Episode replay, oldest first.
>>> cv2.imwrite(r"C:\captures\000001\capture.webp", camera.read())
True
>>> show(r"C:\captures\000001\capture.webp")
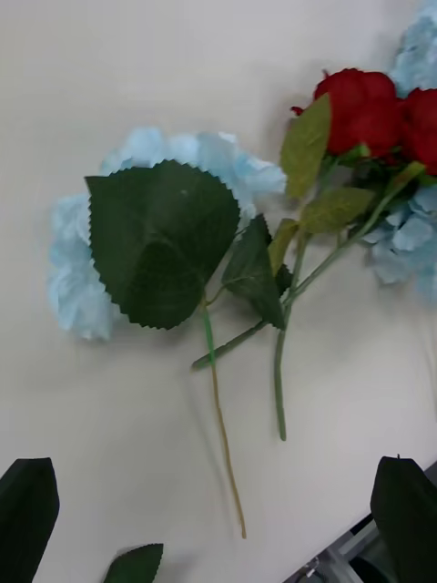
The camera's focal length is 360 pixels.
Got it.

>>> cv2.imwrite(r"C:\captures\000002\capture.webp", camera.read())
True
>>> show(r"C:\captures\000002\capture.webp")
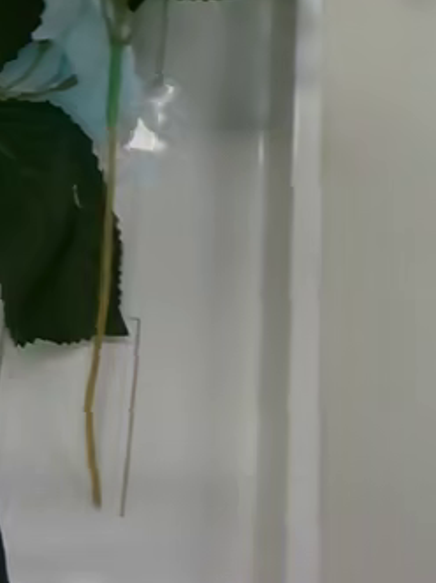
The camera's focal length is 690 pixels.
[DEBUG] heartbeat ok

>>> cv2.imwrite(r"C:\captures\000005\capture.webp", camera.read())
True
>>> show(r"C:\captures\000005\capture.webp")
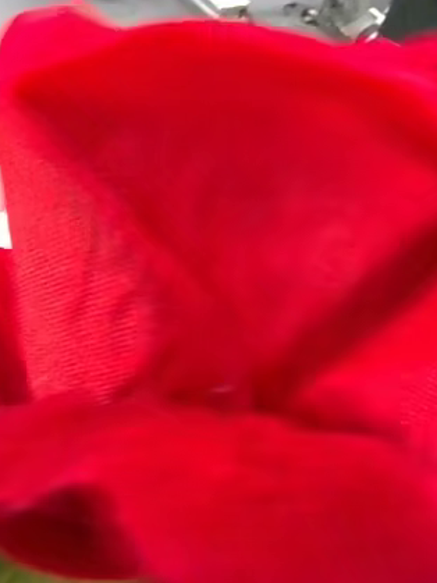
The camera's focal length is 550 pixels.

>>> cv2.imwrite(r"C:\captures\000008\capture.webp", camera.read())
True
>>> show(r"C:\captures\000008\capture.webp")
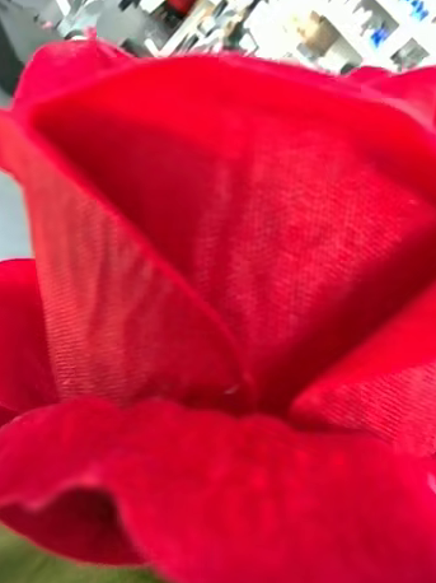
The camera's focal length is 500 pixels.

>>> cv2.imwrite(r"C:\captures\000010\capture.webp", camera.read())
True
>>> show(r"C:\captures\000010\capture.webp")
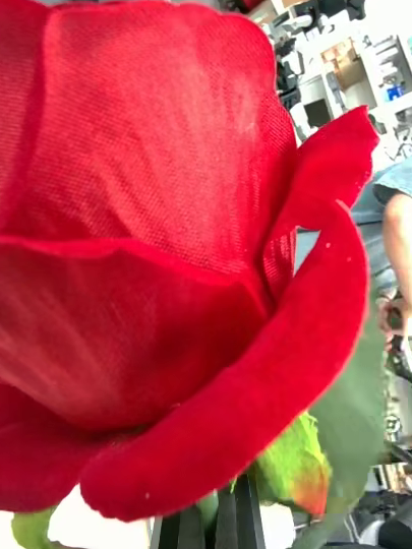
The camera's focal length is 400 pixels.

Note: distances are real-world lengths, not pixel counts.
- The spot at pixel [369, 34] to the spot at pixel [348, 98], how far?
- The distance is about 34.2 inches.
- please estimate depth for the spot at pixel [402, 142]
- I'd say 215.1 inches.
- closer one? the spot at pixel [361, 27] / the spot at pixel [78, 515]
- The closer one is the spot at pixel [78, 515].
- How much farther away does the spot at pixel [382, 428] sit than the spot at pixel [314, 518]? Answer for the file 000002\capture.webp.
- Roughly 1.7 inches farther from the camera.
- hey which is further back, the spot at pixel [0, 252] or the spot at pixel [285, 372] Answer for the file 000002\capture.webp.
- My answer is the spot at pixel [285, 372].
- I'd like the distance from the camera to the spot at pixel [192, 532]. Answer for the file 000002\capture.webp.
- 11.5 inches, roughly.
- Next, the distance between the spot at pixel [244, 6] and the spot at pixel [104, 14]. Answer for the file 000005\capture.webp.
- Roughly 26.9 inches in a straight line.
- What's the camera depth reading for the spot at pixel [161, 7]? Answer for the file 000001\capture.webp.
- Somewhere near 10.4 inches.
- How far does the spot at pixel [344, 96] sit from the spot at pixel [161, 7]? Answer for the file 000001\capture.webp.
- Straight line: 6.0 inches.
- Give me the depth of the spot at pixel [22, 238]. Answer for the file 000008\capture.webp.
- It's about 72.6 inches away.
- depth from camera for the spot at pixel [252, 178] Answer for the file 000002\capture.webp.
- 12.3 inches or so.
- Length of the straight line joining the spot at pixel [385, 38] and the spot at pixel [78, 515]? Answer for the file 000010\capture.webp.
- Looks like 267.8 inches.
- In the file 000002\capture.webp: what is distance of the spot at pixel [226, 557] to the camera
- I'd estimate 11.6 inches.
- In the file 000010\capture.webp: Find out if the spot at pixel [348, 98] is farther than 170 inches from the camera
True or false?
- True
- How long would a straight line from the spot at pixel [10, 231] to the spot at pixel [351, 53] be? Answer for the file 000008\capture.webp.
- About 225.0 inches apart.
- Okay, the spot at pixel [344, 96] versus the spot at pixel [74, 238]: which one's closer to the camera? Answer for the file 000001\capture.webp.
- The spot at pixel [74, 238].
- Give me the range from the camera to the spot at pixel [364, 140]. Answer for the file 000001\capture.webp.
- 10.6 inches or so.
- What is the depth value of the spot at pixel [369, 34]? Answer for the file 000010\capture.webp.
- Its depth is about 226.7 inches.
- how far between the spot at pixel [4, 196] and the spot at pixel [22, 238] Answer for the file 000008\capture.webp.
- About 8.0 inches apart.
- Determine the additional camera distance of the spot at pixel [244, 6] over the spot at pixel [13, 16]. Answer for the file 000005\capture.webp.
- The spot at pixel [244, 6] is 19.4 inches farther back.
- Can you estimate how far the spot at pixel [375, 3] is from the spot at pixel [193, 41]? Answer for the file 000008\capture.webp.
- Straight line: 123.6 inches.
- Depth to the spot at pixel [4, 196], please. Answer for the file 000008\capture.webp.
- About 74.7 inches.
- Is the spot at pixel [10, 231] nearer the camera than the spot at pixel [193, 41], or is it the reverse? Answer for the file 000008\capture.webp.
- Closer: the spot at pixel [10, 231]
